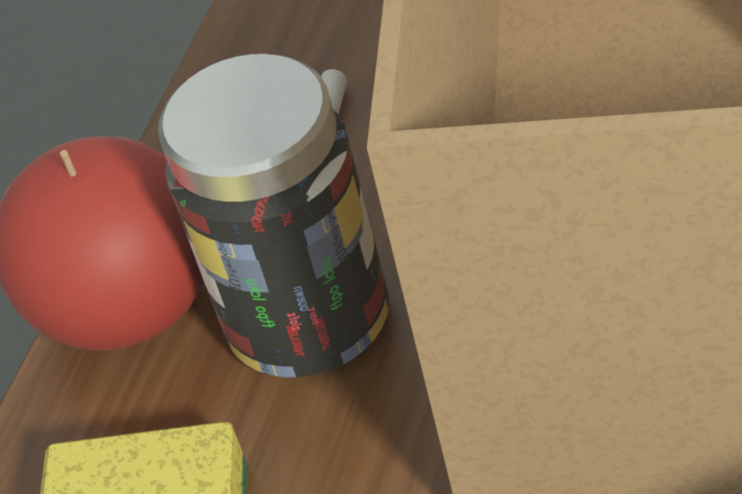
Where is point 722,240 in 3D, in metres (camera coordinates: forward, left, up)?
(0.445, -0.090, 0.002)

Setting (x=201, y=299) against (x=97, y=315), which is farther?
(x=201, y=299)

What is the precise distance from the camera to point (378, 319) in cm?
60.2

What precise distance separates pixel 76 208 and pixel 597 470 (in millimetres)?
194

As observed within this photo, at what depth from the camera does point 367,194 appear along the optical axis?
66.0 centimetres

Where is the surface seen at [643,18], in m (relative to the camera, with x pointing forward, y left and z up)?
(0.695, -0.109, 0.092)

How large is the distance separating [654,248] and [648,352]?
43 millimetres

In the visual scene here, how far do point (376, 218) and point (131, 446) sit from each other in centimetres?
13.9

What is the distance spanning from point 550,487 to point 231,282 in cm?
12.3

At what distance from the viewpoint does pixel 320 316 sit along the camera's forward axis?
57.7 centimetres

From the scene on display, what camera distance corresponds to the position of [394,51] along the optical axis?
452 mm

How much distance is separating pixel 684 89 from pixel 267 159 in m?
0.205

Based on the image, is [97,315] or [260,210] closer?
[260,210]

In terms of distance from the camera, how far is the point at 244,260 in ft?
1.819

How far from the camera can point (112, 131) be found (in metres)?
2.074

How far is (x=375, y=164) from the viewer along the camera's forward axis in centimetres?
43.4

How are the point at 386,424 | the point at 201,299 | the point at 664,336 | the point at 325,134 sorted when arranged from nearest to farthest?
the point at 664,336, the point at 325,134, the point at 386,424, the point at 201,299

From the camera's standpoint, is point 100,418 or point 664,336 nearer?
point 664,336

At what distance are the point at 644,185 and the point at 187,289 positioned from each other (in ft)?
0.710

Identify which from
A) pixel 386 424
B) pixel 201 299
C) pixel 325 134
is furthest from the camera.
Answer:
pixel 201 299

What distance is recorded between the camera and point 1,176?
2055 millimetres

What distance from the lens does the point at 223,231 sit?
0.546 metres

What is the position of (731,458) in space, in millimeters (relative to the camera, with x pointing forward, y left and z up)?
(515, -107, -63)
